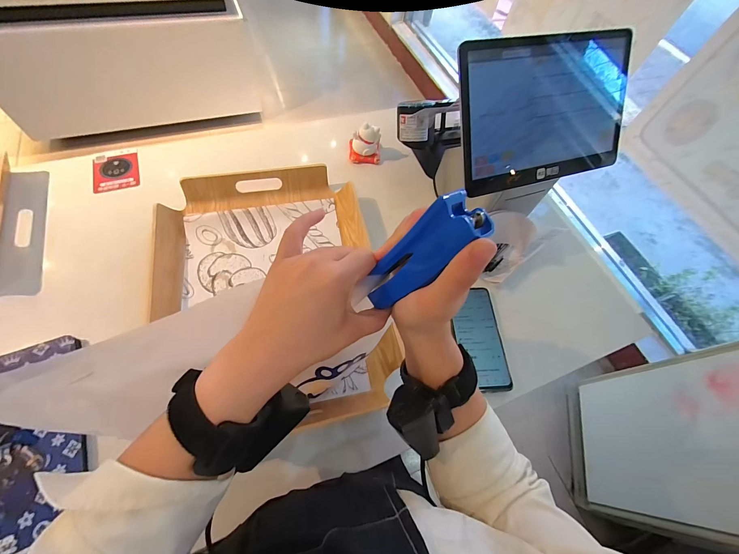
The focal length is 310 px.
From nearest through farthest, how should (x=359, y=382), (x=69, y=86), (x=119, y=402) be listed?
(x=119, y=402) < (x=359, y=382) < (x=69, y=86)

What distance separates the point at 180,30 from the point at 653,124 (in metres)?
2.180

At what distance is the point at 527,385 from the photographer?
1.489 feet

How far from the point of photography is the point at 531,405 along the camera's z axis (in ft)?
4.211

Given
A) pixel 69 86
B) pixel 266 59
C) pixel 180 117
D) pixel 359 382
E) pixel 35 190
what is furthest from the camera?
pixel 266 59

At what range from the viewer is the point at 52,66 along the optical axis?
4.930 feet

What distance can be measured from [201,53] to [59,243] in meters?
1.749

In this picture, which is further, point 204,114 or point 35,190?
point 204,114

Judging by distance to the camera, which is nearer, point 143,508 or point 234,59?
point 143,508

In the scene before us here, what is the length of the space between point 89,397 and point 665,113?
65.13 inches

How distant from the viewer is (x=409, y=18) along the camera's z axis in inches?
88.85

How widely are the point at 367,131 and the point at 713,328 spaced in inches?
71.54

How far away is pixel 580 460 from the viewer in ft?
3.942

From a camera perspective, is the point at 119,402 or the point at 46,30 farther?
the point at 46,30

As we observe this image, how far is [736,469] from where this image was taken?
96.6 cm

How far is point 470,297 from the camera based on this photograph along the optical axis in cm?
52.2

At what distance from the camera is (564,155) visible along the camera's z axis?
44.7cm

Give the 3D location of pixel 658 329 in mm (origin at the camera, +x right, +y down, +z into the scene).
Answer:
(1268, 230, 1364)

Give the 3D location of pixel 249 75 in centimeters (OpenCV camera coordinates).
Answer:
(-72.1, -121.6, 186.9)

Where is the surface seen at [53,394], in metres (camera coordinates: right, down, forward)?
(-0.185, 0.069, 0.182)

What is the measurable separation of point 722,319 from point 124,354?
209.6 cm

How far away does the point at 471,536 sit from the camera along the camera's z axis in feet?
0.776

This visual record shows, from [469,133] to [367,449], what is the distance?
1.432ft
